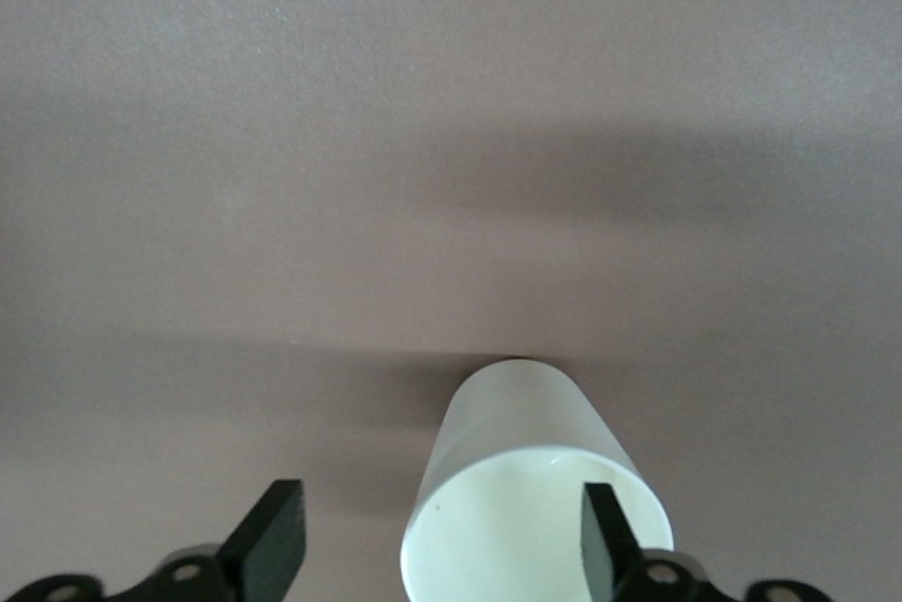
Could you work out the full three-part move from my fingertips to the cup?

Right 1.5 cm, then down 3.4 cm, then forward 3.5 cm.

